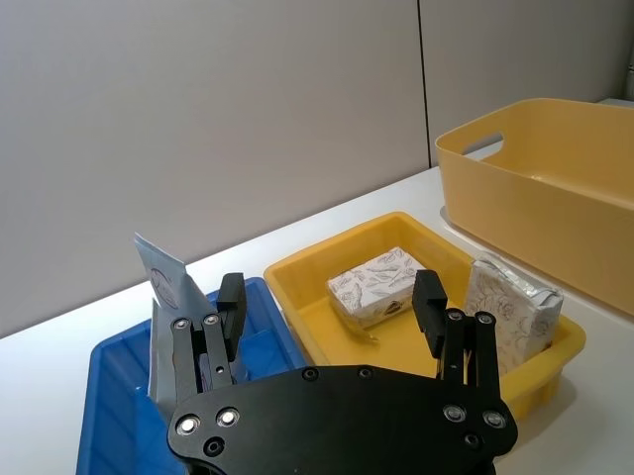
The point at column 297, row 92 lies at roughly 50.5 cm from the camera.
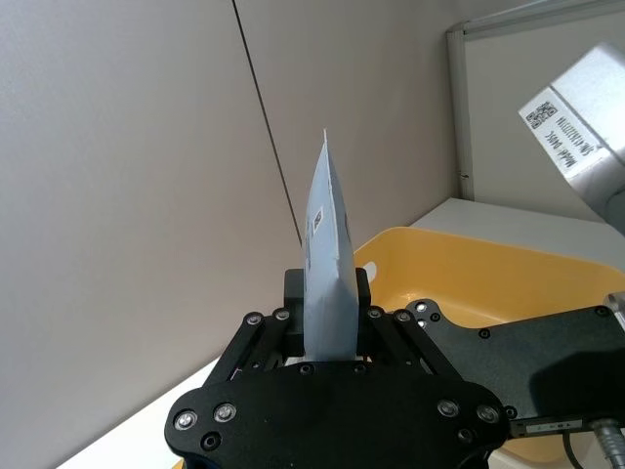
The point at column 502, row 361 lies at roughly 16.0 cm from the camera.
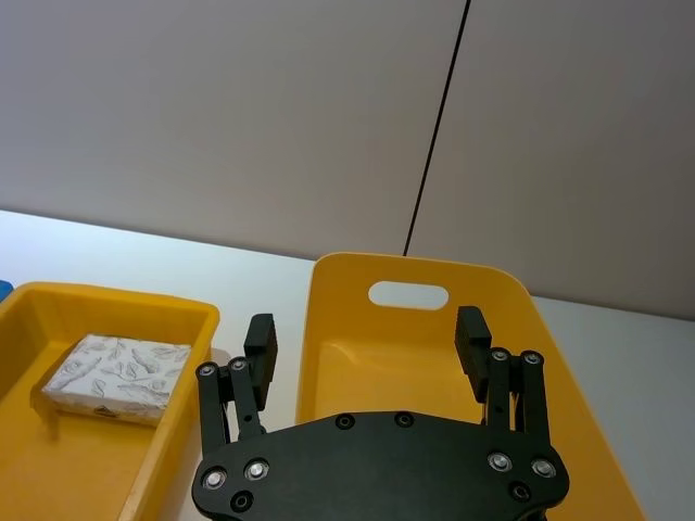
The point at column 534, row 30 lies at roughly 35.0 cm from the camera.
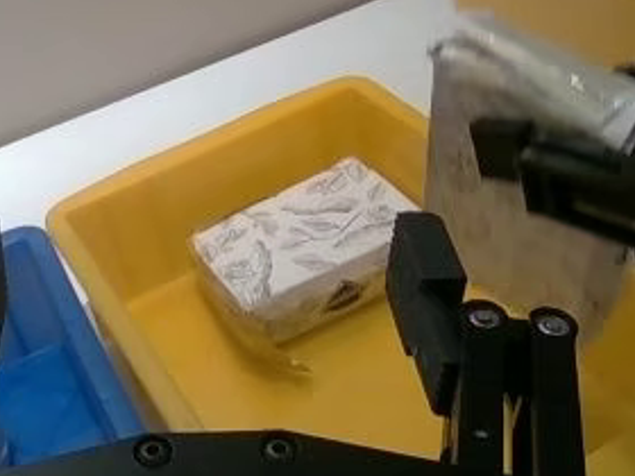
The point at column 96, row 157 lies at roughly 54.5 cm from the camera.
